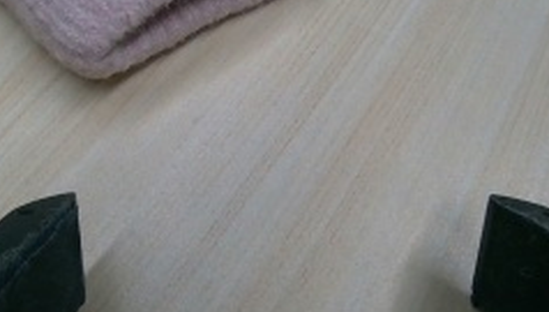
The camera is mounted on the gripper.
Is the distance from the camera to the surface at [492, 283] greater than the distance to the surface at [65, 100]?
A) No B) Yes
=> A
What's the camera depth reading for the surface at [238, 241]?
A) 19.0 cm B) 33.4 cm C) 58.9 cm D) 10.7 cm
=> D
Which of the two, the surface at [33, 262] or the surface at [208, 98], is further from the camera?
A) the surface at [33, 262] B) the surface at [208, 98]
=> B
